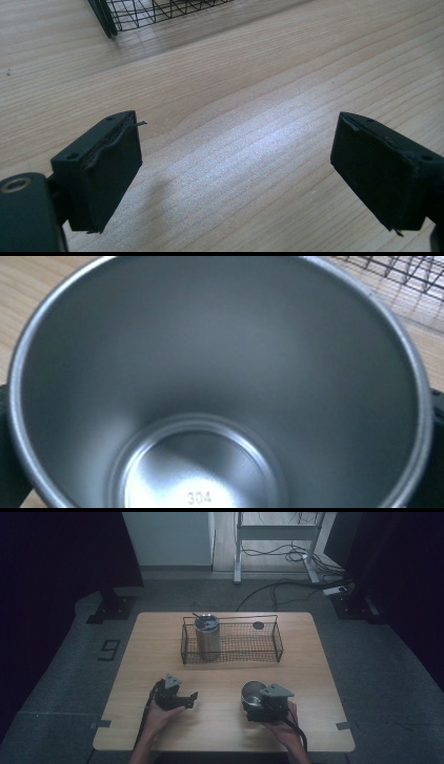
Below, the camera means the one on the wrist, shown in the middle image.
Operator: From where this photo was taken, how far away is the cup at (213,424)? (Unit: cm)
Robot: 12.9
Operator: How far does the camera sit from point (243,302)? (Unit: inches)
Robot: 4.0
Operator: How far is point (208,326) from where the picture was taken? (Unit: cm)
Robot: 10.5
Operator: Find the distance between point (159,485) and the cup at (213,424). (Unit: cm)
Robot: 2.8
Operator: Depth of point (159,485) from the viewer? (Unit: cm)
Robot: 11.5
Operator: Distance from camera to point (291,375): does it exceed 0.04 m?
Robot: yes
